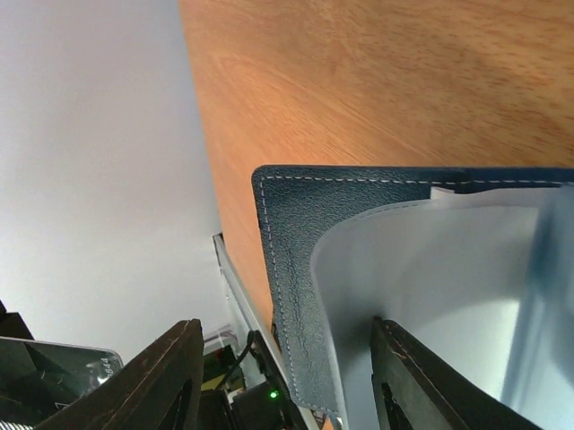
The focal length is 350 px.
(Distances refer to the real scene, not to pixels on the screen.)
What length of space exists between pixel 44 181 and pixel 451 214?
0.553 metres

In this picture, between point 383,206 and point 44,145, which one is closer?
point 383,206

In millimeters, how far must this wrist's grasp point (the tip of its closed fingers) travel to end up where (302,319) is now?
25

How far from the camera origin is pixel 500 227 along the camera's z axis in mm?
83

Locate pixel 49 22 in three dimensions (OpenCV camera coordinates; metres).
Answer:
(-0.267, -0.216, 0.397)

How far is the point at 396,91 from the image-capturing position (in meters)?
0.117

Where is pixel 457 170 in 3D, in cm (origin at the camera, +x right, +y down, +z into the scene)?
(4.0, -1.0, 8.1)

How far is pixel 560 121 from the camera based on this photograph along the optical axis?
7.4 cm

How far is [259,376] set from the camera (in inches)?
21.33

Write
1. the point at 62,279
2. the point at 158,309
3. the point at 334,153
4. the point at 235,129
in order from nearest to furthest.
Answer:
the point at 334,153
the point at 235,129
the point at 62,279
the point at 158,309

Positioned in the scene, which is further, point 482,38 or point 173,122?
point 173,122

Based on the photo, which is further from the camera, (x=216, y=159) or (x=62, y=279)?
(x=62, y=279)

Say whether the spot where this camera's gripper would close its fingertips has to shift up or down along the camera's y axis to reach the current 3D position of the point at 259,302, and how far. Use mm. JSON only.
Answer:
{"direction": "down", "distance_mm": 85}

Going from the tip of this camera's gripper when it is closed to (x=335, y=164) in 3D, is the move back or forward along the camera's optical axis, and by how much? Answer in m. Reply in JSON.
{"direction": "forward", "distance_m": 0.074}

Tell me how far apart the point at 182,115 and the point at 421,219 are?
1.608ft

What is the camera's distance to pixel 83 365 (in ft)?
0.350

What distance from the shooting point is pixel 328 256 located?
0.312ft

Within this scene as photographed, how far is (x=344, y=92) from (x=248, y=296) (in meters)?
0.430

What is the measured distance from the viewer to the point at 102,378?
0.108 m

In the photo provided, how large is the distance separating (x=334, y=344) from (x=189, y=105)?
0.480 m

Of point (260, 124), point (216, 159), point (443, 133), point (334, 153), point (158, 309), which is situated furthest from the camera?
point (158, 309)

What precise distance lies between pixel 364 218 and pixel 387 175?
1.2cm

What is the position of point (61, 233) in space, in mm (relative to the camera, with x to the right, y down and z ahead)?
(-345, 32, 541)

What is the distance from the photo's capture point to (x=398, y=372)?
0.074 m

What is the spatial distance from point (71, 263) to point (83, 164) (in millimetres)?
184

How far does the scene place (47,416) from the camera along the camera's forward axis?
0.395 feet

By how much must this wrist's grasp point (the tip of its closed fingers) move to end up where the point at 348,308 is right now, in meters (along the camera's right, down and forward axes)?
(0.017, -0.007, 0.003)
